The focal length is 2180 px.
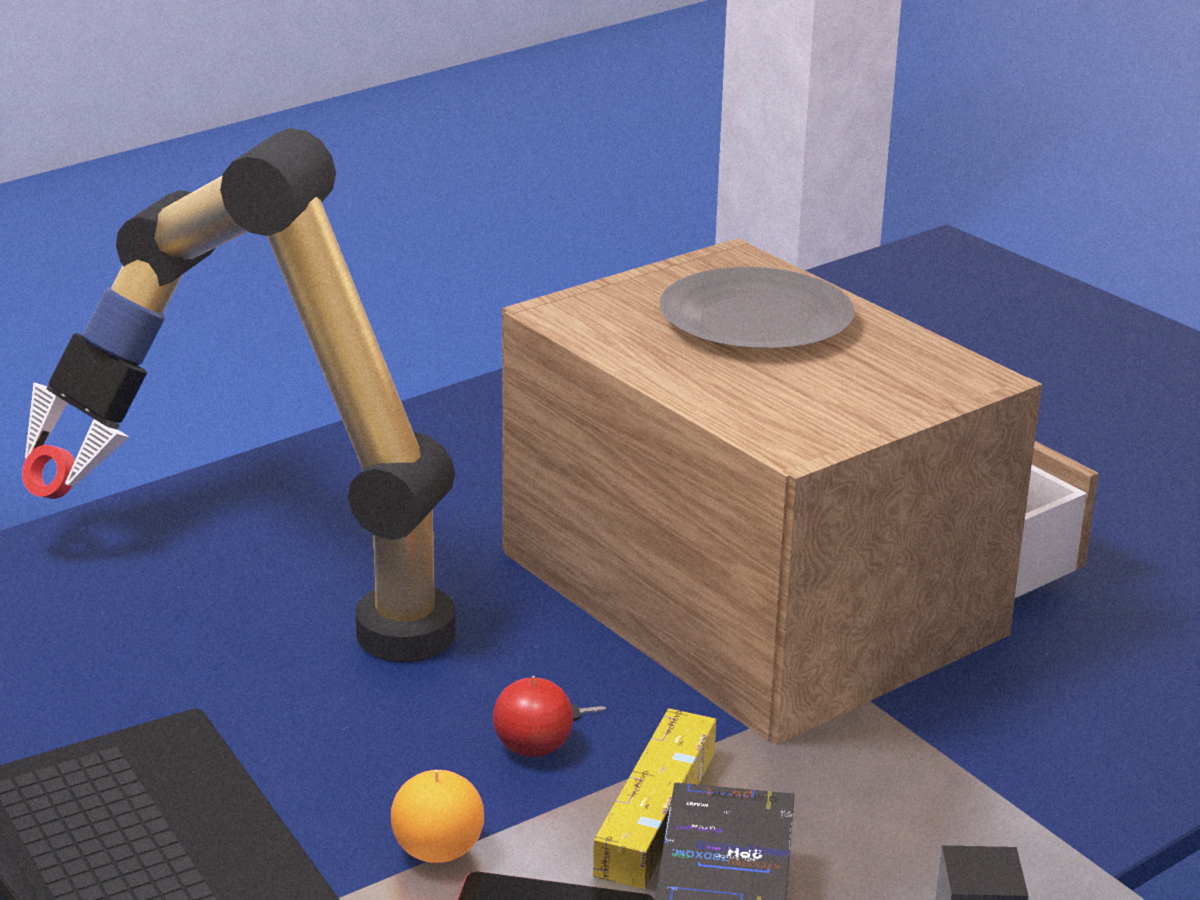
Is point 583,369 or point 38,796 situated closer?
point 38,796

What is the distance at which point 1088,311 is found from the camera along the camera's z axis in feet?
9.14

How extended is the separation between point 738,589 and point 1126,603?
1.550ft

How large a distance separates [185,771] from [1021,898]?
0.71 metres

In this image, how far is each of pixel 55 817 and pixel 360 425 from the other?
1.415 feet

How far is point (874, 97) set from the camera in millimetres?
4157

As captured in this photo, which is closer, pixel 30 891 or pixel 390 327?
pixel 30 891

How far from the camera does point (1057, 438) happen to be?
2478mm

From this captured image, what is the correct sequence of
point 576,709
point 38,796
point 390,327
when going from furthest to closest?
point 390,327, point 576,709, point 38,796

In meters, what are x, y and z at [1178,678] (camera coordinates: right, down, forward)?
(0.544, 0.215, 2.054)

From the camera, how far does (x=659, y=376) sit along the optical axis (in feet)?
6.51

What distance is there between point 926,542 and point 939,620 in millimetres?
99

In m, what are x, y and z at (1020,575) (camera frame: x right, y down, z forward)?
(0.411, 0.123, 2.133)

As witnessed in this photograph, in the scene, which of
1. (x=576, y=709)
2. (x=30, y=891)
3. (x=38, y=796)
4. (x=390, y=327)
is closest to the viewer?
(x=30, y=891)

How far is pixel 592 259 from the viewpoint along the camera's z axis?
4.57m

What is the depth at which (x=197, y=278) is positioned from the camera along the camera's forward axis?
14.586ft

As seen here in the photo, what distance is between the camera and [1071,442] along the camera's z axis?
8.103 feet

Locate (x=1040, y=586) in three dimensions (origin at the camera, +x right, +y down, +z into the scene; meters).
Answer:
(0.436, 0.135, 2.162)

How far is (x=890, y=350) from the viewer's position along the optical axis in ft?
6.70

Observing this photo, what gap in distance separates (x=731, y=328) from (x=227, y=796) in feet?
2.10

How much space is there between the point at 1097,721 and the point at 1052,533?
8.79 inches

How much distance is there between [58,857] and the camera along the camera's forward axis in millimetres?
1771

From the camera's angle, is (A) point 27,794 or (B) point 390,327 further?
(B) point 390,327
